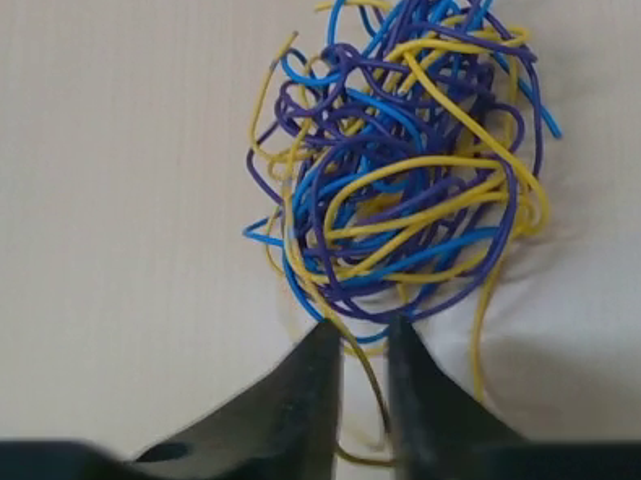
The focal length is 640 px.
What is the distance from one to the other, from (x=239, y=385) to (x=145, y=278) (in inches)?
2.41

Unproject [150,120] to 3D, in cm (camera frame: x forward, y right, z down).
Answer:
(26.4, -6.7, -4.7)

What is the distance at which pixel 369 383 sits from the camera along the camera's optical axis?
0.629ft

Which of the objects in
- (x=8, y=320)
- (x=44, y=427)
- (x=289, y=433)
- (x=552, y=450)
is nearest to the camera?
(x=552, y=450)

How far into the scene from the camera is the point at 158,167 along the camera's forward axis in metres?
0.257

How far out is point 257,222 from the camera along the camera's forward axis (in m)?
0.225

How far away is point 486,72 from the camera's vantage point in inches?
6.64

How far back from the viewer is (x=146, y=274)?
250 millimetres

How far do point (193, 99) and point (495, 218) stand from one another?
0.442 feet

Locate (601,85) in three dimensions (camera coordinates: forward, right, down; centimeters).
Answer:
(16.9, 7.7, -4.3)

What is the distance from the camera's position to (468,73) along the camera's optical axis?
16.5 cm

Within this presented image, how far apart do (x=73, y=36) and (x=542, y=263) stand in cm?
23.7

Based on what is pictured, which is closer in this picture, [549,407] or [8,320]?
[549,407]

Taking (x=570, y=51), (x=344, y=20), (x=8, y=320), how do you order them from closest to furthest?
1. (x=570, y=51)
2. (x=344, y=20)
3. (x=8, y=320)

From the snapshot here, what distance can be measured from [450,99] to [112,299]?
15.9cm

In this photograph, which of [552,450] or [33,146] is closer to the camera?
[552,450]

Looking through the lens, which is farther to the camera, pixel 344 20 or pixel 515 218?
pixel 344 20

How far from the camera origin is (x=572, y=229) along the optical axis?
16.7 centimetres

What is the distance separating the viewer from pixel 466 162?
0.152 m

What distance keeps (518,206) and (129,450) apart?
0.167 m

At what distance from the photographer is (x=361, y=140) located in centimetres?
15.7

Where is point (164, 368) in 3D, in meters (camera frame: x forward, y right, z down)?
(0.236, -0.055, 0.046)

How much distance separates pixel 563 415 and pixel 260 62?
15.9 cm
